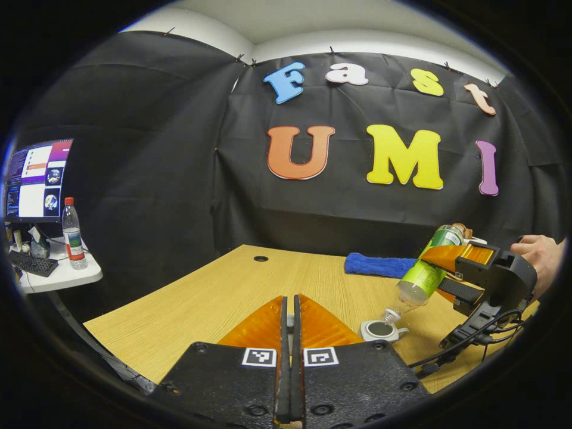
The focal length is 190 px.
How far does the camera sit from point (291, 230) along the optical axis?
0.851 meters

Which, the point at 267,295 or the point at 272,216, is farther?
the point at 272,216

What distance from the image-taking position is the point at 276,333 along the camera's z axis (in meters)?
0.088

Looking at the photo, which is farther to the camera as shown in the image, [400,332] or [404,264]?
[404,264]

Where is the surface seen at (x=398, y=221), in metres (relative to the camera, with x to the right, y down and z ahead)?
(0.463, 0.030, 0.684)

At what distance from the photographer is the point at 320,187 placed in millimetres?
805

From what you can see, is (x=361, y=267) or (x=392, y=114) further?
(x=392, y=114)

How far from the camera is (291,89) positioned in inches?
34.08

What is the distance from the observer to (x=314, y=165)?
0.818m

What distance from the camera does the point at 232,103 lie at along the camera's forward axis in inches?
36.70

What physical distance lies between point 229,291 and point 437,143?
3.323 feet

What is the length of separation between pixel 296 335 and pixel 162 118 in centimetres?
99.7

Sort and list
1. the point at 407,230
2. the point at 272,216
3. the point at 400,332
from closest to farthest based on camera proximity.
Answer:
the point at 400,332 < the point at 407,230 < the point at 272,216

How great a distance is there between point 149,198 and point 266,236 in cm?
58.7

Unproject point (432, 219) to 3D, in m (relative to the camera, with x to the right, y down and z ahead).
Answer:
(0.611, 0.021, 0.626)

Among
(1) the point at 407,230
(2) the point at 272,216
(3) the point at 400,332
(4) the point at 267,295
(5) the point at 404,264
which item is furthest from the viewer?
(2) the point at 272,216

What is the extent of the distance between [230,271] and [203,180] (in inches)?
22.68

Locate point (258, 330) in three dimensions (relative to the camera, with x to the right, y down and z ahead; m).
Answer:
(-0.016, 0.076, 0.090)

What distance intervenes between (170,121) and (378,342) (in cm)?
103.0

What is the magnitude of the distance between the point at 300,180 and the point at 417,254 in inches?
25.63

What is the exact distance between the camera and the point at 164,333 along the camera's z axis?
0.713 feet

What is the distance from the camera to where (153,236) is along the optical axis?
693 millimetres

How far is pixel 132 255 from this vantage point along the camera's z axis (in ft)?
1.999
